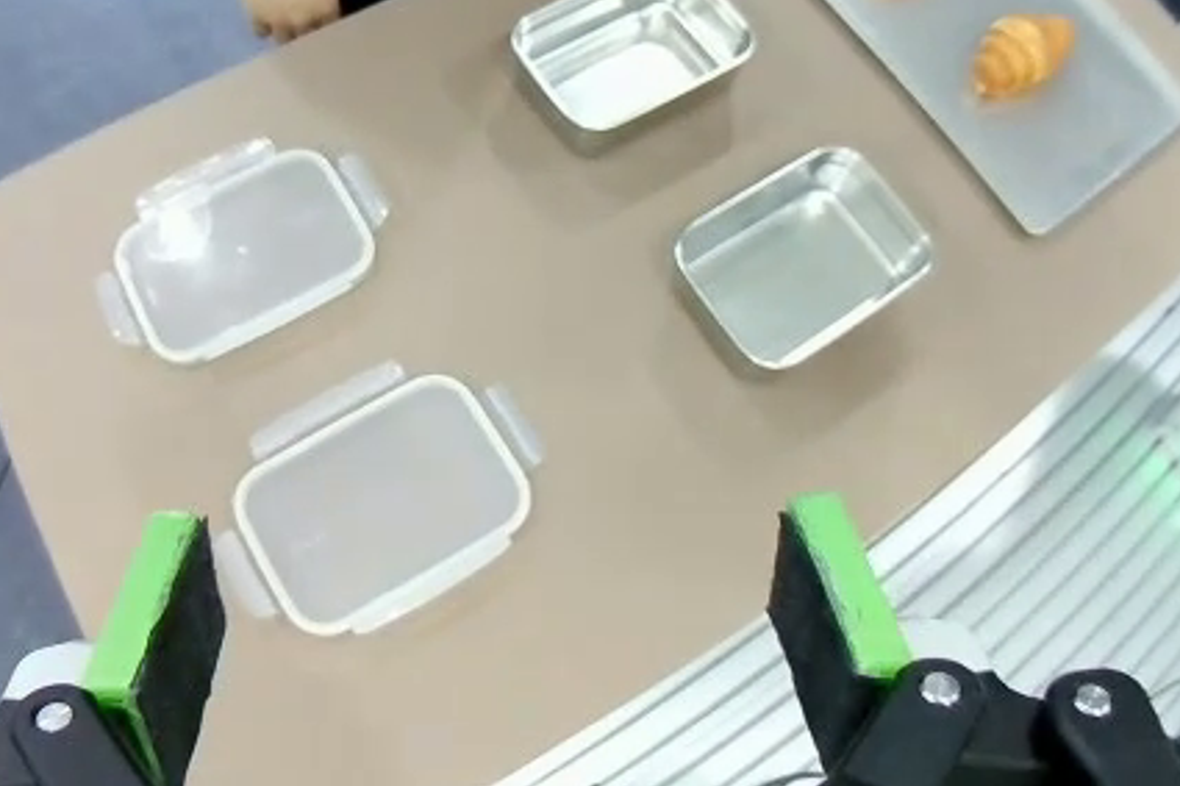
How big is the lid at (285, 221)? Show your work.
Real size ≈ 21.2 cm
Opposite edges: (128, 301), (371, 179)
Size in pixels = √((371 − 128)² + (301 − 179)²) = 272 px
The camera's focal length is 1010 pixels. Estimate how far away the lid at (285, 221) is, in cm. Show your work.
Distance from the camera = focal length × real size ÷ size in pixels = 1010 × 21.2 ÷ 272 = 78.7 cm
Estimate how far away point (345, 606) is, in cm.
64.6
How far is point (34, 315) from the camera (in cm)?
73.0
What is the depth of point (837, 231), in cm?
78.3
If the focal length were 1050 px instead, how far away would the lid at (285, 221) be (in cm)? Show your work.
Distance from the camera = focal length × real size ÷ size in pixels = 1050 × 21.2 ÷ 272 = 81.8 cm
